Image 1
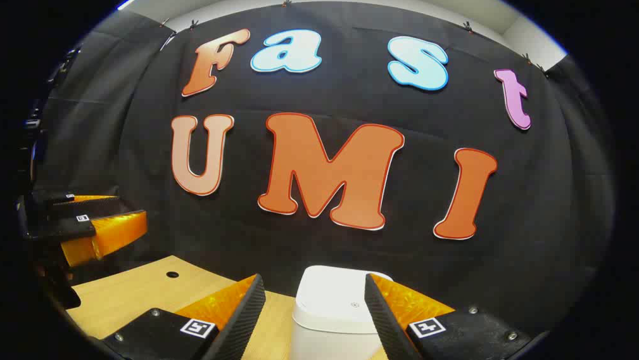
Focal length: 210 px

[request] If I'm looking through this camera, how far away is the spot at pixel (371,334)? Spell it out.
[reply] eight inches
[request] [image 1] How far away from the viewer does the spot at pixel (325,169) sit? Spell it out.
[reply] twenty inches
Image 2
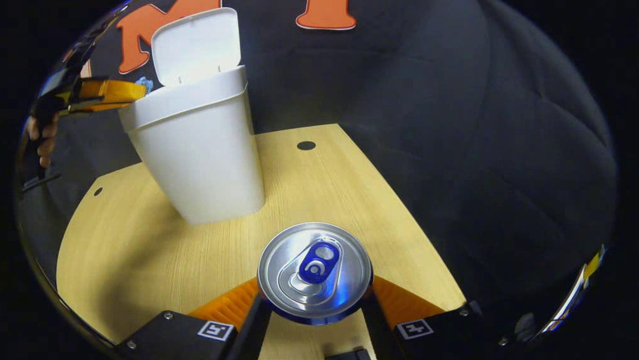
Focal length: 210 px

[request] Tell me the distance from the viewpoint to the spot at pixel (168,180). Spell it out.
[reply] eight inches
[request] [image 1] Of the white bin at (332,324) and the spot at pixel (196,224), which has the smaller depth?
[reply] the white bin at (332,324)
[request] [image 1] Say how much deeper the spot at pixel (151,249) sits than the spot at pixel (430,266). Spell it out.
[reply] five inches
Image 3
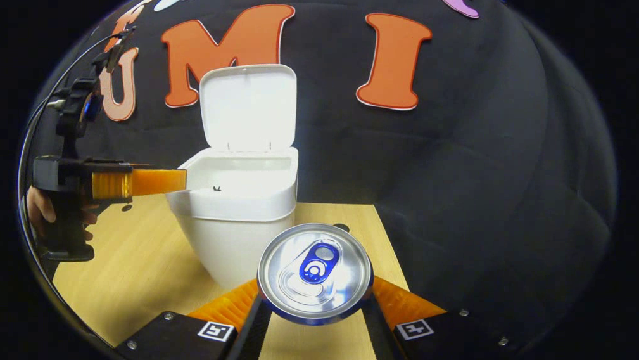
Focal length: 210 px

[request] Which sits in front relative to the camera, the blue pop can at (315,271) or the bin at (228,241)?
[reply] the blue pop can
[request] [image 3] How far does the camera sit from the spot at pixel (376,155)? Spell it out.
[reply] twenty-two inches
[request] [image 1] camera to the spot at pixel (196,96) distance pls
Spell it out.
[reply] twenty-two inches
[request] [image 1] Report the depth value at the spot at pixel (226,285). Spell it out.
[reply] twenty-three inches
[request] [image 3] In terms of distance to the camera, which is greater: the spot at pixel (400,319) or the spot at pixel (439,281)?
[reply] the spot at pixel (439,281)
